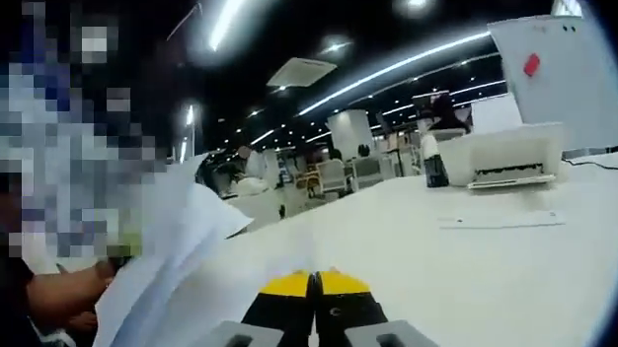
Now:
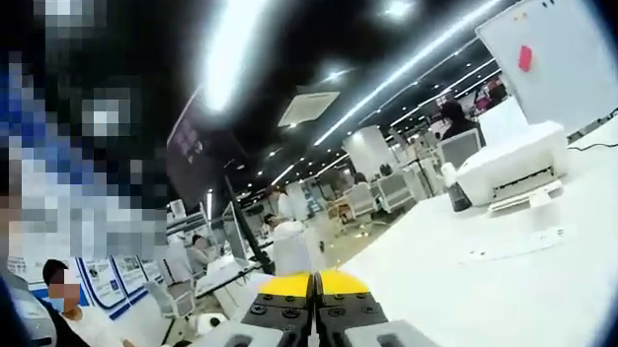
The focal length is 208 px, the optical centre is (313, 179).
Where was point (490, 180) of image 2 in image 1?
[474, 159]
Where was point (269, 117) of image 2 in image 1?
[259, 73]
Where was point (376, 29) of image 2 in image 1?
[390, 15]
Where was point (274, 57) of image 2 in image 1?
[281, 16]
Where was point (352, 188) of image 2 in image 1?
[326, 162]
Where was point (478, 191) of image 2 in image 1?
[459, 169]
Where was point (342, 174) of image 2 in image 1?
[319, 152]
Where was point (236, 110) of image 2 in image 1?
[229, 61]
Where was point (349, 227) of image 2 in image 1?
[315, 202]
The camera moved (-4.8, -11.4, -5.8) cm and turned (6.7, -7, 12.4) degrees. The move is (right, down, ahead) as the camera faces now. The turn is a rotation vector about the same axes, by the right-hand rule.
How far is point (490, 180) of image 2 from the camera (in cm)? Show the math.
Match in image 1: (474, 159)
Lens distortion: too large to triangulate
Estimated depth ≈ 47.2 cm
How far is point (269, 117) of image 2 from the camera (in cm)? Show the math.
Match in image 1: (259, 73)
Lens distortion: too large to triangulate
Estimated depth ≈ 363.2 cm
